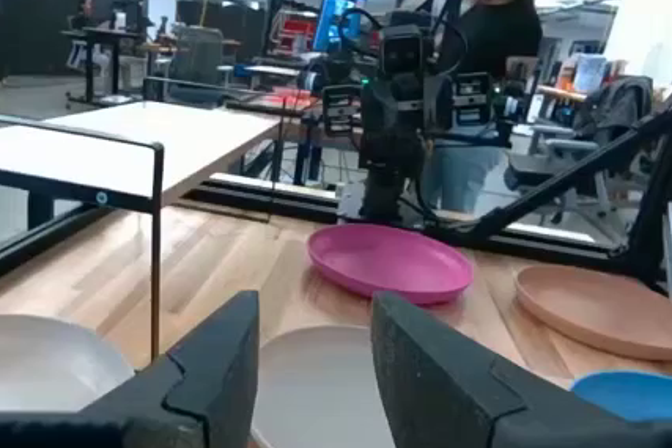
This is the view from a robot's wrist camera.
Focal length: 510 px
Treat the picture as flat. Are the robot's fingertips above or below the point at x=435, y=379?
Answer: Above.
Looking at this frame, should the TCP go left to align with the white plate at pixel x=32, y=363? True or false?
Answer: True.
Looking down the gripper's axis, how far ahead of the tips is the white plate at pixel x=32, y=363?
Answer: 22 centimeters.
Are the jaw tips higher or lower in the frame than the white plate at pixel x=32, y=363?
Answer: Higher.
